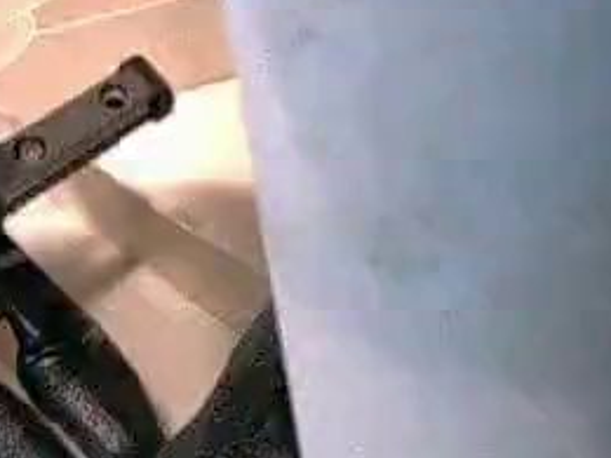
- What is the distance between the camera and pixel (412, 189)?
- roughly 4.9 centimeters
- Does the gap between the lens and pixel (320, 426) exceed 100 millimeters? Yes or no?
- no
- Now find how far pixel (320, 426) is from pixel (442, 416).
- roughly 1.3 centimeters
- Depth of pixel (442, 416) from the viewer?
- roughly 5.6 centimeters
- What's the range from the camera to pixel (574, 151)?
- roughly 4.3 centimeters
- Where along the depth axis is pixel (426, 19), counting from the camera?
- roughly 4.4 centimeters
